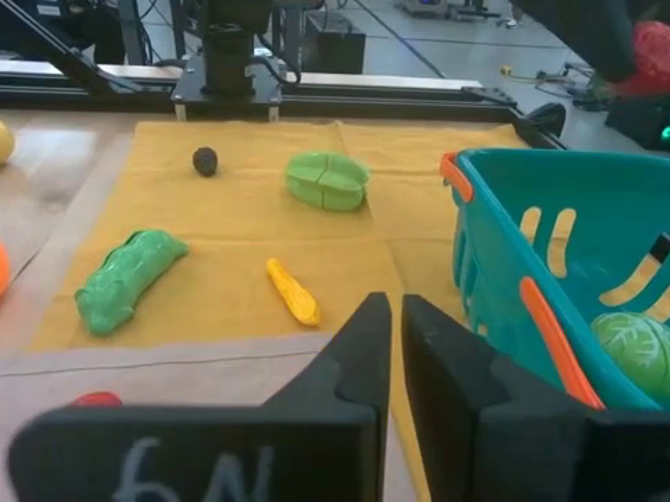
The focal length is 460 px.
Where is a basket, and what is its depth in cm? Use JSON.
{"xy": [631, 200], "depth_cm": 30.7}
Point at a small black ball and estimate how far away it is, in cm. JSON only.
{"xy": [204, 158], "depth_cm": 41.1}
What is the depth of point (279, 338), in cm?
26.7
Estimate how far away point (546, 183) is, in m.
0.31
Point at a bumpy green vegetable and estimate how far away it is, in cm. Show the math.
Position in the image: (141, 258)
Opposite edges: (106, 260), (141, 291)
Apparent span = √((141 − 106)² + (291 − 260)²) = 47 px
Real span ≈ 2.8 cm
Distance from the camera = focal length × real span / apparent span = 460 × 2.8 / 47 = 27.4 cm
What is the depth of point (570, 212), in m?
0.38
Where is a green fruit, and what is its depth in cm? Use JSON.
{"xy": [644, 347], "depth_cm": 24.1}
